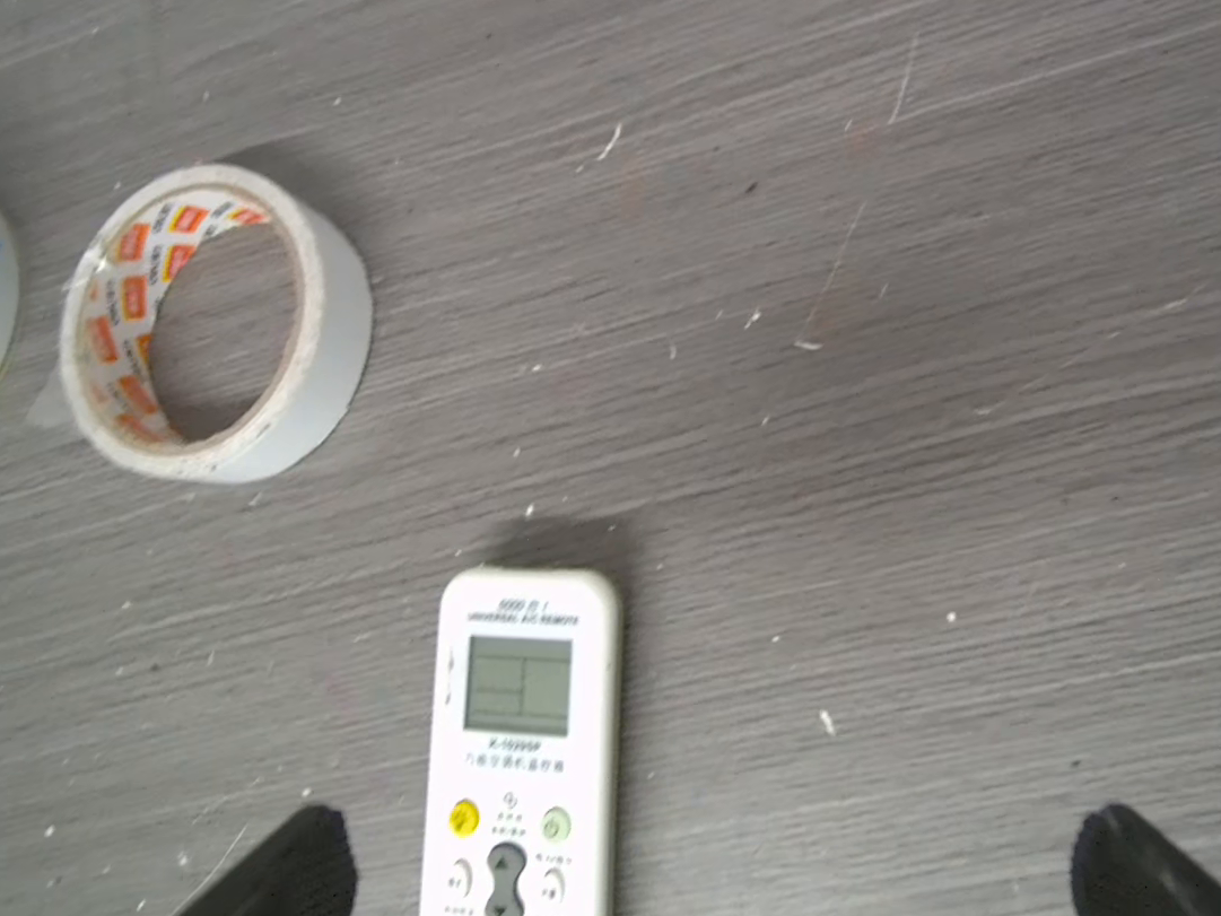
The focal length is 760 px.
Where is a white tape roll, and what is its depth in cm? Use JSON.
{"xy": [190, 207], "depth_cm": 24.7}
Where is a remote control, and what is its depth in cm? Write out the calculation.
Pixel: (529, 635)
Endpoints: (426, 821), (611, 831)
Apparent span = sqrt((611 - 426)^2 + (831 - 821)^2) = 185 px
Physical span: about 5.0 cm
Distance from the camera = focal length * physical span / apparent span = 760 * 5.0 / 185 = 20.5 cm
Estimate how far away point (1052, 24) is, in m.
0.225
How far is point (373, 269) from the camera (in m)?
0.251
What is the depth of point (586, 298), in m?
0.237
